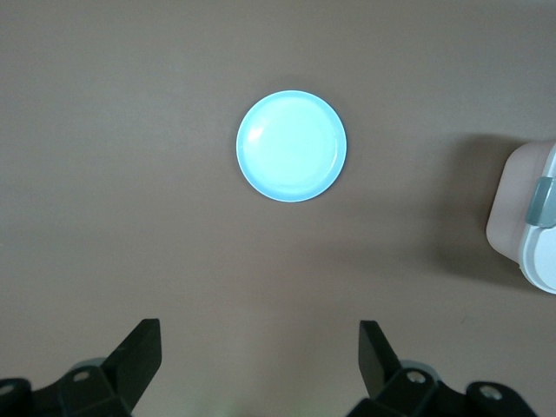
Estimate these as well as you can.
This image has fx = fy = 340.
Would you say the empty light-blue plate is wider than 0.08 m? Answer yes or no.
yes
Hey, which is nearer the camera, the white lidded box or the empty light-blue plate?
the white lidded box
